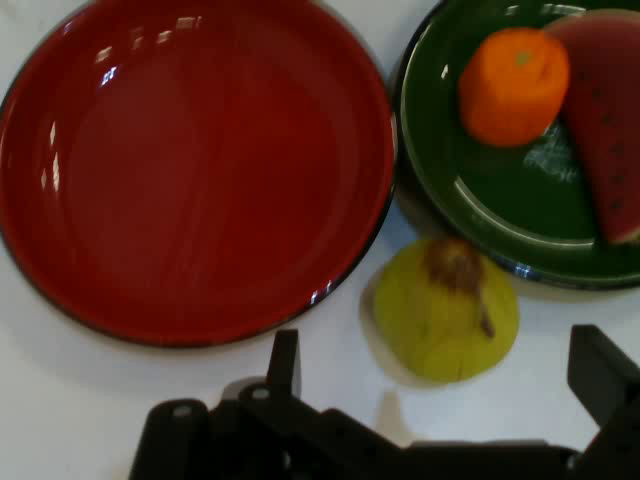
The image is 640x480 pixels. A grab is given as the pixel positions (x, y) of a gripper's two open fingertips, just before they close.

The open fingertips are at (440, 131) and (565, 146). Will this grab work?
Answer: No

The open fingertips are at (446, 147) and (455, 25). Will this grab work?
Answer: No

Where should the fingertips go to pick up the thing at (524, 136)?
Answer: [[445, 93], [568, 96]]

